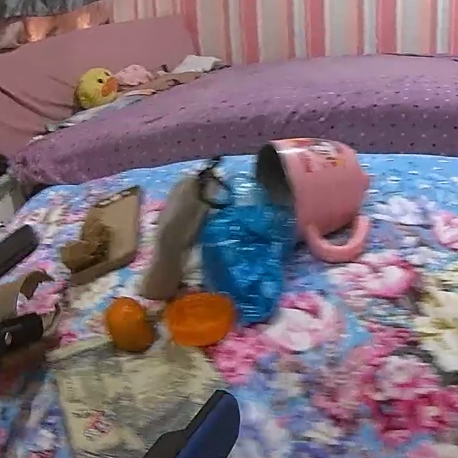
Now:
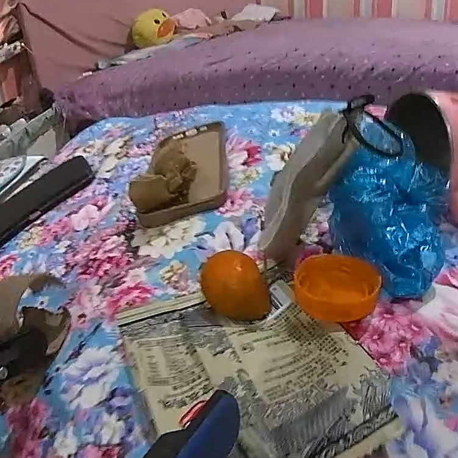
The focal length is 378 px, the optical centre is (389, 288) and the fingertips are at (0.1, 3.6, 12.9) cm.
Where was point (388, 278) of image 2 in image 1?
[239, 307]
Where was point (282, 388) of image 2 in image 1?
[152, 397]
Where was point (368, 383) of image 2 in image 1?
[211, 390]
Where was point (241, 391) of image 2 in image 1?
[125, 401]
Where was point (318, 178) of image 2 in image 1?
[184, 232]
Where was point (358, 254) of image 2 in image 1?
[218, 290]
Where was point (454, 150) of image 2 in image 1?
[295, 190]
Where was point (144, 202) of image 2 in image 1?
[72, 263]
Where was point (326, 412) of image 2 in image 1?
[178, 413]
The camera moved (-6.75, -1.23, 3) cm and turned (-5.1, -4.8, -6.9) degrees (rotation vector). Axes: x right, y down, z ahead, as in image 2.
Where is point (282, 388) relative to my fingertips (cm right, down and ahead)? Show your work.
Match in image 1: (152, 397)
Lens distortion: too large to triangulate
Depth by eye: about 13.9 cm
Right of the camera: about -4.1 cm
Down from the camera: about 3.9 cm
Offset = (right, down, depth) - fingertips = (-4.1, 3.9, 13.9) - (0.1, 3.6, 12.9) = (-4.2, 0.3, 1.0) cm
Between the fingers? maybe
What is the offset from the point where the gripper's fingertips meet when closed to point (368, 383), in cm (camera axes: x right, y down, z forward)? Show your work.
Match in image 1: (211, 390)
Lens distortion: too large to triangulate
Depth by eye: about 14.0 cm
Right of the camera = (x - centre x) * depth / focal length = (368 - 389) * 14.0 / 378 = -0.8 cm
Down from the camera = (y - centre y) * depth / focal length = (383 - 288) * 14.0 / 378 = 3.5 cm
Offset = (right, down, depth) - fingertips = (-0.8, 3.5, 14.0) - (0.1, 3.6, 12.9) = (-0.9, -0.1, 1.1) cm
Between the fingers? maybe
